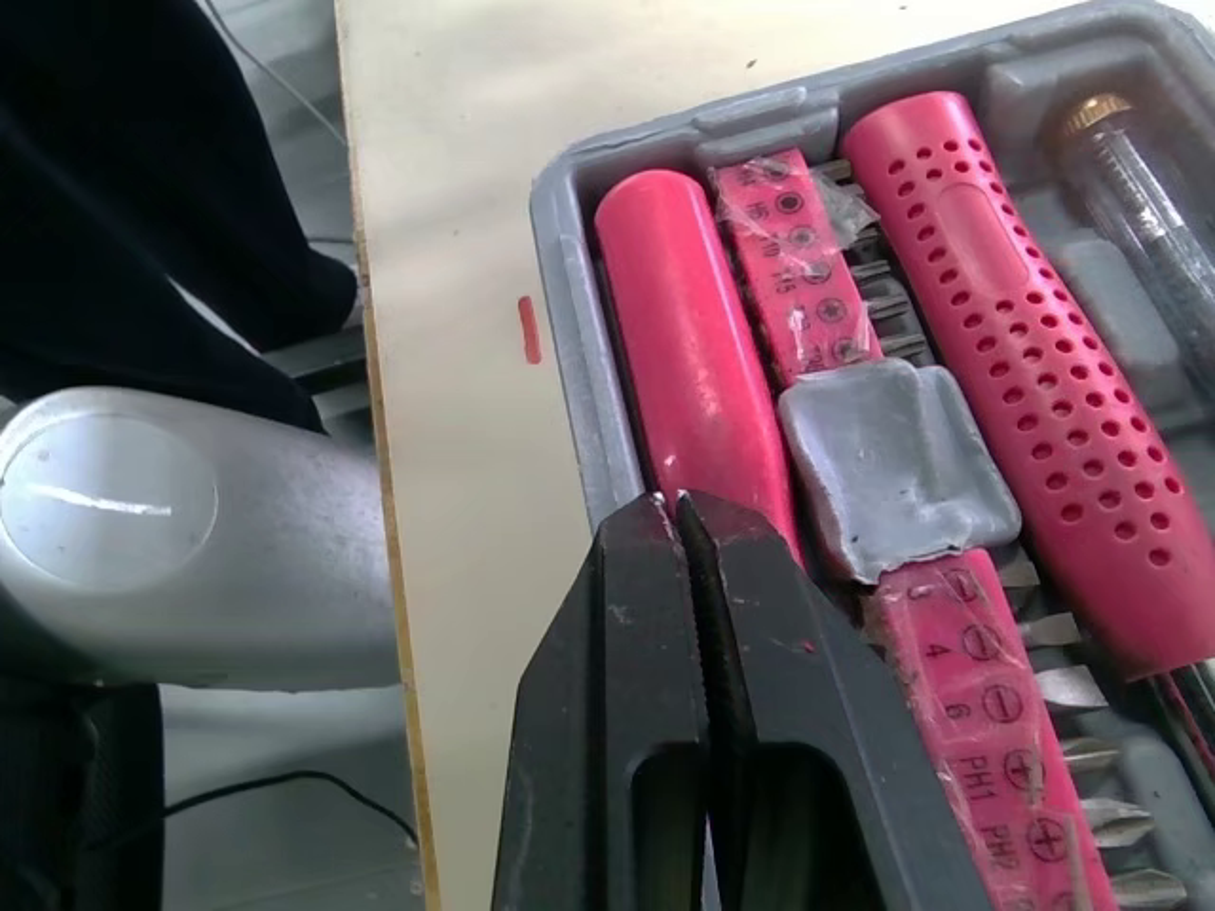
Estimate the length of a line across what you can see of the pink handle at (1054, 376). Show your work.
Physical span ~ 2.1 cm
Endpoints: (976, 418), (1105, 350)
Span in pixels = sqrt((1105 - 976)**2 + (418 - 350)**2) = 146 px
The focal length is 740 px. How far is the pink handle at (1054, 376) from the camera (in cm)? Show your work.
Distance = focal length * physical span / span in pixels = 740 * 2.1 / 146 = 10.6 cm
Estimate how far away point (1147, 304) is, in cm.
11.7
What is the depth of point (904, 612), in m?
0.10
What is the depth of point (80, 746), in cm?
22.2
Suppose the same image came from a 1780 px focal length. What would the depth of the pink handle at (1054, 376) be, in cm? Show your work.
Distance = focal length * physical span / span in pixels = 1780 * 2.1 / 146 = 25.6 cm
